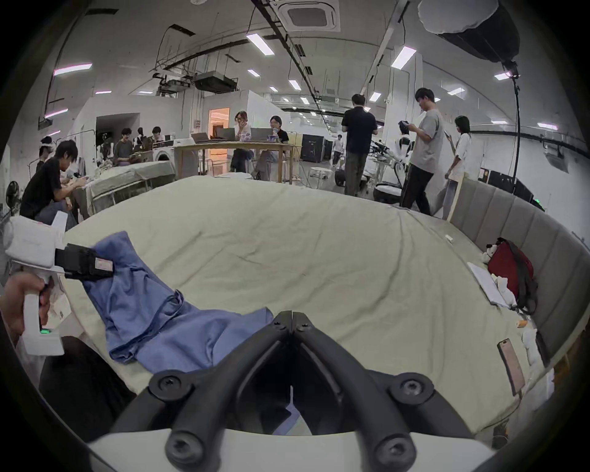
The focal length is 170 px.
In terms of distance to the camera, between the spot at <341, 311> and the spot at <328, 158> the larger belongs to the spot at <328, 158>.
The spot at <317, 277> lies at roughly three hundred sixty-nine millimetres from the camera.
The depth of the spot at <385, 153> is two thousand four hundred seventy millimetres.
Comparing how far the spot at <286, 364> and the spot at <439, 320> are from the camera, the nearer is the spot at <286, 364>.
